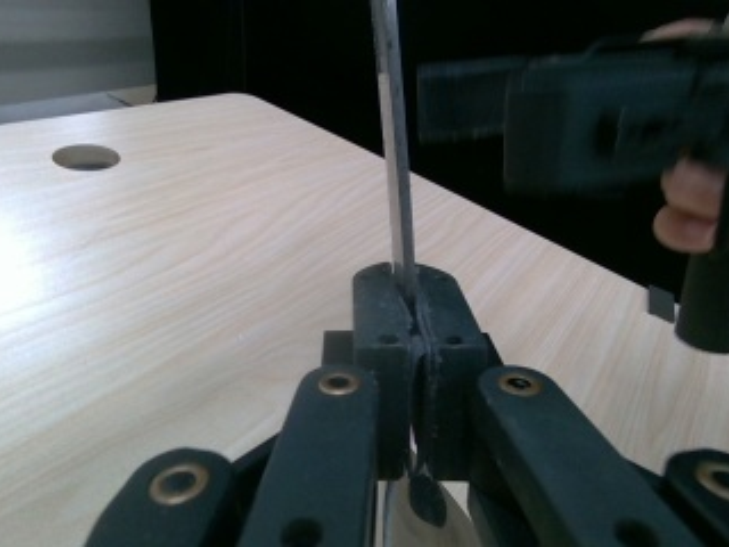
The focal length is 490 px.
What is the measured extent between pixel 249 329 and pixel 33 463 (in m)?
0.12

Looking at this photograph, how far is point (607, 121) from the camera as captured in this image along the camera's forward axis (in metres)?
0.10

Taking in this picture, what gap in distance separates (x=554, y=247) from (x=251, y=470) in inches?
17.04

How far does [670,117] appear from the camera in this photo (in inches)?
4.03

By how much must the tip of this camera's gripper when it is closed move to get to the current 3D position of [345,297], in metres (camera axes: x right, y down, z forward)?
(-0.020, 0.009, 0.210)

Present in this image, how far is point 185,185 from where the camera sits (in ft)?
1.28

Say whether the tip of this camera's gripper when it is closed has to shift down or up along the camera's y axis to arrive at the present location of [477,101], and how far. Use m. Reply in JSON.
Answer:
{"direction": "up", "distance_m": 0.065}

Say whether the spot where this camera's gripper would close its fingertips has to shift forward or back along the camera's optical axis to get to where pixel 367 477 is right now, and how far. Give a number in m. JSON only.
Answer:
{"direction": "back", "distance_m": 0.059}

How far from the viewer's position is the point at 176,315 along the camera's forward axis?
27.5cm

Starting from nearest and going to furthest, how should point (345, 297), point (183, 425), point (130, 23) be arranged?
1. point (183, 425)
2. point (345, 297)
3. point (130, 23)

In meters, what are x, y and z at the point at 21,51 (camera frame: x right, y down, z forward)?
(-0.873, -0.566, 1.219)

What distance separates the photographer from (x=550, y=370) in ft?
1.02

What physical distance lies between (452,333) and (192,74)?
1.36 m

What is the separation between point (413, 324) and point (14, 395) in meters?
0.21

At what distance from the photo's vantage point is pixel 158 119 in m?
0.48

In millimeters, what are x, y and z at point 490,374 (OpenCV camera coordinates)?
(19, 15, 74)

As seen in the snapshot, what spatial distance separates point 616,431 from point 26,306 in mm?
331

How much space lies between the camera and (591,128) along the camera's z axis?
9.7 centimetres

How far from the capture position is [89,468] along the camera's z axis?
0.643 ft

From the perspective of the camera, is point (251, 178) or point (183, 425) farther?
point (251, 178)

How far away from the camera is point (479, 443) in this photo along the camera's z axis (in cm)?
7.7

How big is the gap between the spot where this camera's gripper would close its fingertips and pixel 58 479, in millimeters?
167

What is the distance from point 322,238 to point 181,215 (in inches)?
4.10

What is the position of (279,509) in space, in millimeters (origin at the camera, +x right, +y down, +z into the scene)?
(-9, 24, 50)

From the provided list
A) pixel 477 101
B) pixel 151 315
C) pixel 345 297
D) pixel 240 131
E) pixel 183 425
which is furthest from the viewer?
pixel 240 131

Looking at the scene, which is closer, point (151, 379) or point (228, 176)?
point (151, 379)

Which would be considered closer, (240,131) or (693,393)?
(693,393)
